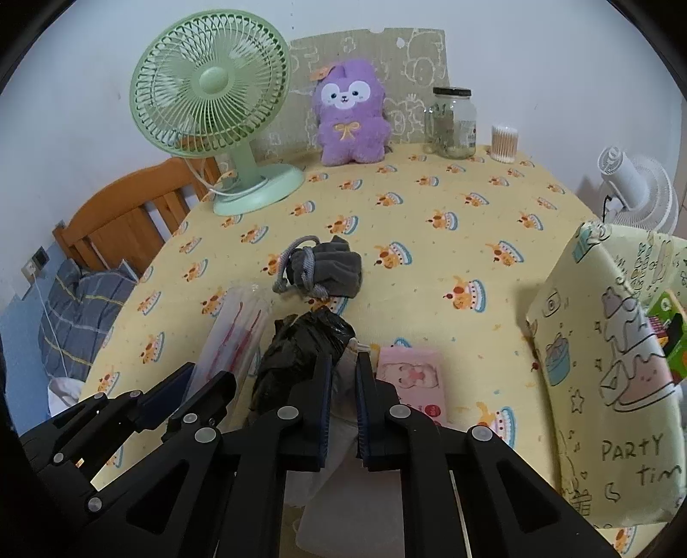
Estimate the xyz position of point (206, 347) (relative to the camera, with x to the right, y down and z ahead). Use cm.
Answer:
(-8.2, 3.3, 14.5)

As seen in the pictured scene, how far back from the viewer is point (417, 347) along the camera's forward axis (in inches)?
7.04

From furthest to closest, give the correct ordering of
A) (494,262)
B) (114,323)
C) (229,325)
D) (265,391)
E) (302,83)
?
(302,83) → (114,323) → (494,262) → (229,325) → (265,391)

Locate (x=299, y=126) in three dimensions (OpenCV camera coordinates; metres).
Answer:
(-0.093, -0.365, 0.490)

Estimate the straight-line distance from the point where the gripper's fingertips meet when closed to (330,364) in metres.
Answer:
0.022

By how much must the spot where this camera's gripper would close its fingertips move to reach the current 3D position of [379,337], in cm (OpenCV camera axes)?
(2.6, -0.5, 6.1)

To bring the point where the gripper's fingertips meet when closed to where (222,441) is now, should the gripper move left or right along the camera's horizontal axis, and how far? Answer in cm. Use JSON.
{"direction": "left", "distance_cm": 3.6}

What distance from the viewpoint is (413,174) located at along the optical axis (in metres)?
0.381

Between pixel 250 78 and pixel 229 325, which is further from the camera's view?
pixel 250 78

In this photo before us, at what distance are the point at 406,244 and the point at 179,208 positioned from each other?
0.643m

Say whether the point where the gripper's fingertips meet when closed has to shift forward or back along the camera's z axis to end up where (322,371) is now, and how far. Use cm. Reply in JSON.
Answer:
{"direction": "back", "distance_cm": 2.6}

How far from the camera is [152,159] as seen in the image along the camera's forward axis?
0.506 m

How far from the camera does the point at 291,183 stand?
0.406m

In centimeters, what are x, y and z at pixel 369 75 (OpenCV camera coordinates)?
(5.1, -40.2, 36.3)

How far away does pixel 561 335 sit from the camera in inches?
4.49

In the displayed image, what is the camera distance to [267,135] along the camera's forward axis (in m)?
0.504

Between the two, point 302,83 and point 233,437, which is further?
point 302,83

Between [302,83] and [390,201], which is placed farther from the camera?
[302,83]

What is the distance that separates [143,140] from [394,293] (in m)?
0.739

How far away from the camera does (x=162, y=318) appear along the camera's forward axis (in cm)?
24.5

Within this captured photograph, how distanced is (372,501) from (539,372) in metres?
0.140

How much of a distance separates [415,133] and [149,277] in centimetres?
57.6

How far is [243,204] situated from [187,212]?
38.2cm

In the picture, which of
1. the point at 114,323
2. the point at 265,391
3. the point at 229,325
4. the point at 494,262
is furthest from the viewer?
the point at 114,323

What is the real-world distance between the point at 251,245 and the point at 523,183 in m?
0.421

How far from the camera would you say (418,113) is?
451 millimetres

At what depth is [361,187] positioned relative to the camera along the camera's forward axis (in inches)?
14.47
